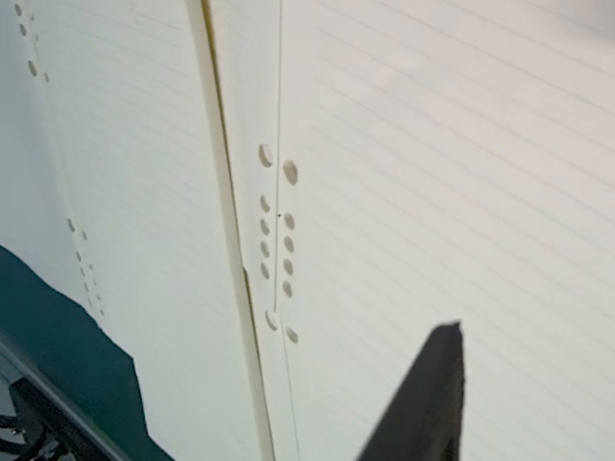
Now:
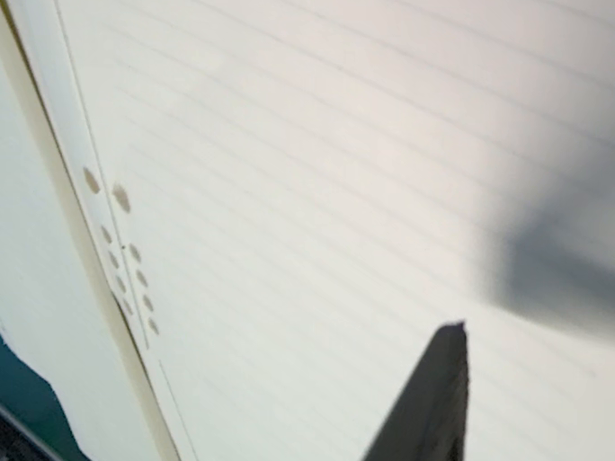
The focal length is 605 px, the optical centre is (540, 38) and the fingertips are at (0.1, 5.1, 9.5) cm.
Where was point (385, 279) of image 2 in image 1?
[534, 240]
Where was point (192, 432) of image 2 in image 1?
[297, 402]
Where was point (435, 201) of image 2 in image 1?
[589, 174]
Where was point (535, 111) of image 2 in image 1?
out of view
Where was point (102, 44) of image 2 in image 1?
[311, 44]
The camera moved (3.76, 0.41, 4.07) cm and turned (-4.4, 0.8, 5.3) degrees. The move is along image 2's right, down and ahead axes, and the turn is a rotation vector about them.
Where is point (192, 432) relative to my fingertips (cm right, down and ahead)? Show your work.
In image 1: (297, 402)
Lens distortion: small
Corrected for the turn = (297, 402) rotated by (4.4, -0.8, -5.3) degrees = (329, 363)
Parallax in x = 329 − 192 = 137 px
Pixels from centre = 329 − 540 = -211 px
Depth = (focal length × move right − pixels from centre × move ahead) / parallax = (605 × 3.76 − (-211) × 4.07) / 137 = (2274.8 − (-858.77)) / 137 = 3133.57 / 137 = 22.9 cm
Right of the camera ≈ -13.3 cm
Down from the camera ≈ 14.0 cm
Offset = (right, down, depth) − fingertips = (-13.3, 14.0, 22.9) − (0.1, 5.1, 9.5) = (-13.4, 8.9, 13.4) cm
Is that point where the fingertips would close? no
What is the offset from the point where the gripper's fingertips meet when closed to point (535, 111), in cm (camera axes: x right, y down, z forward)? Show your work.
In image 1: out of view, so can't triangulate
Depth by eye ≈ 9.2 cm
Right of the camera = (x − centre x) × depth / focal length = (535 − 540) × 9.2 / 605 = -0.1 cm
Down from the camera = (y − centre y) × depth / focal length = (111 − 38) × 9.2 / 605 = 1.1 cm
Offset = (right, down, depth) − fingertips = (-0.1, 1.1, 9.2) − (0.1, 5.1, 9.5) = (-0.2, -4.0, -0.3) cm
Is that point where the fingertips would close? no
